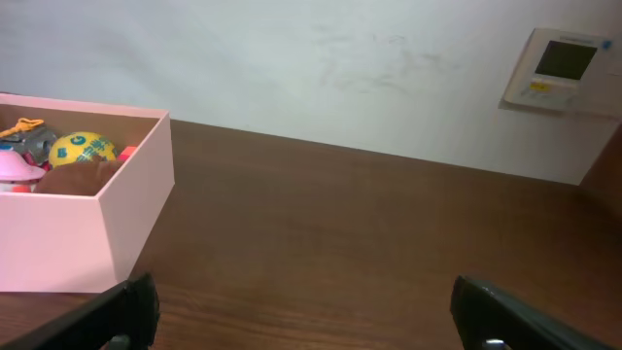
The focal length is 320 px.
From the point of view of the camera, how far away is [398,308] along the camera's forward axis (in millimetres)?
304

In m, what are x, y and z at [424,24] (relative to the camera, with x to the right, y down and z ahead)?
(0.192, -0.247, 0.520)

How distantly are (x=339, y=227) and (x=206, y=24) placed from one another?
414 mm

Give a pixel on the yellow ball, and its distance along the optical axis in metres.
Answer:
(84, 147), 0.340 metres

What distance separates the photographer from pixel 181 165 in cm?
47.1

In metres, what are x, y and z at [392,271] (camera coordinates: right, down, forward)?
(0.092, 0.108, 0.347)

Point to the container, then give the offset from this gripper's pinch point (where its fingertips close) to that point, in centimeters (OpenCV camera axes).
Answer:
(58,233), offset (-18.4, 0.9, 13.6)

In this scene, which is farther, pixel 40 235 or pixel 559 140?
pixel 559 140

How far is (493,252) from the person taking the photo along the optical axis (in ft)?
1.323

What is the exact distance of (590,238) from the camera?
0.468 m

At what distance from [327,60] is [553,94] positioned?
407 millimetres

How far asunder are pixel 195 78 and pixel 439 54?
438 mm

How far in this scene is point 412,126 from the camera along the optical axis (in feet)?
1.986

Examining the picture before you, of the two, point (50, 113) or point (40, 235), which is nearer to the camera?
point (40, 235)

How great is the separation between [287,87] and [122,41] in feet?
0.996

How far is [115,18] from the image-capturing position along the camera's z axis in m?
0.542

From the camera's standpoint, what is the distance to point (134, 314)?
3.22 inches

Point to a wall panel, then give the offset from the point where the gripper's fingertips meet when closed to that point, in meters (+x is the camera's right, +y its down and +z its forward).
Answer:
[558,67], offset (0.426, -0.216, 0.437)

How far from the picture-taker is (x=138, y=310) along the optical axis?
3.30 inches

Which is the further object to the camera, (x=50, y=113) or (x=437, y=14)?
(x=437, y=14)
